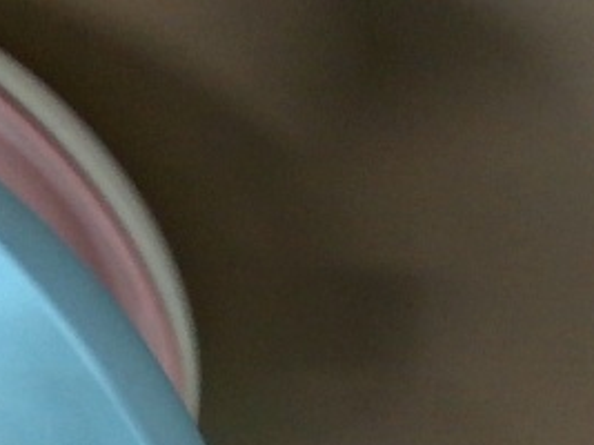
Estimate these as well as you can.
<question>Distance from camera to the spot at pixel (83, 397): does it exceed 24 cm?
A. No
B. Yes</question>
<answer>A. No</answer>
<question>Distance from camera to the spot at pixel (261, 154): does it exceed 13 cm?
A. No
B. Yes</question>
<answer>B. Yes</answer>
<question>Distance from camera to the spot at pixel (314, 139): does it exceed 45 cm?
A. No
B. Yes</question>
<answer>A. No</answer>
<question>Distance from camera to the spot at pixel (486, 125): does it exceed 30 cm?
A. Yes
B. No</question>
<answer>B. No</answer>
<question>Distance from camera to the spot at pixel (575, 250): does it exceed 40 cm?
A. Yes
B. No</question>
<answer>B. No</answer>
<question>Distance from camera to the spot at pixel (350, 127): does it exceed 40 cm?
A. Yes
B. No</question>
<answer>B. No</answer>
